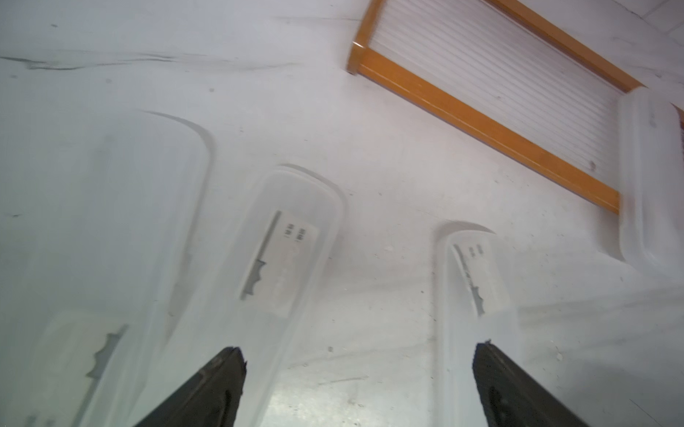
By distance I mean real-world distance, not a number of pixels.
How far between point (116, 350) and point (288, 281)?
0.12m

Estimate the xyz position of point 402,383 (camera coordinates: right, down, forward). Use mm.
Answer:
(50, 131, 199)

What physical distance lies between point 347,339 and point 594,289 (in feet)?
0.92

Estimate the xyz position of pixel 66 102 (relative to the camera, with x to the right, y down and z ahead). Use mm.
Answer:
(-199, -75, 185)

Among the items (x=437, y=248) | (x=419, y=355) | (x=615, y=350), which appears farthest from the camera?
(x=615, y=350)

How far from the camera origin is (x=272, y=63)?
0.738 feet

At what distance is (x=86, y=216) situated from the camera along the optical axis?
175 millimetres

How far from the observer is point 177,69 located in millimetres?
206

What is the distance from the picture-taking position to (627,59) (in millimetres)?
348

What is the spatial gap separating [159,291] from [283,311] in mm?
87

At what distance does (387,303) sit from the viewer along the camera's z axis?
0.21 m

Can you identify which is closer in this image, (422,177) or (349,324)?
(349,324)

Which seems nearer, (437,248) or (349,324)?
(349,324)

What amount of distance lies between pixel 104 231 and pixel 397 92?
0.839 feet

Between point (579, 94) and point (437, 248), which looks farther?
point (579, 94)

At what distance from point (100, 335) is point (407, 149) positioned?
271mm

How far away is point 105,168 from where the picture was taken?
182mm

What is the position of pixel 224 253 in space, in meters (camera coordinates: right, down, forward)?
(-0.089, 0.028, 0.188)

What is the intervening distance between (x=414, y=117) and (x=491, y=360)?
8.59 inches

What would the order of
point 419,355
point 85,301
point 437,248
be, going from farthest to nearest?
1. point 437,248
2. point 419,355
3. point 85,301

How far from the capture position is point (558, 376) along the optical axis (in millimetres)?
232

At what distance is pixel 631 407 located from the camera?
244 mm

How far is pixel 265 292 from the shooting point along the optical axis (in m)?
0.19
